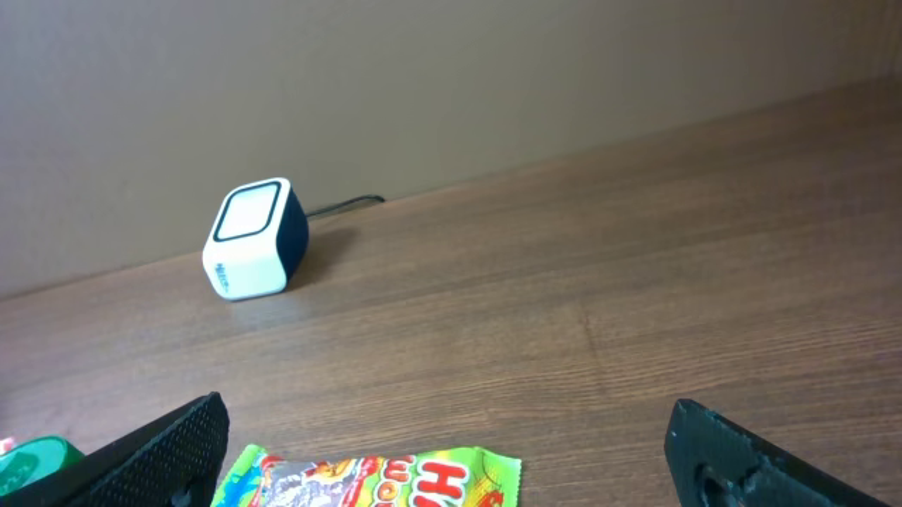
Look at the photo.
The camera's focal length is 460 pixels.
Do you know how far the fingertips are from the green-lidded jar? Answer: approximately 268 mm
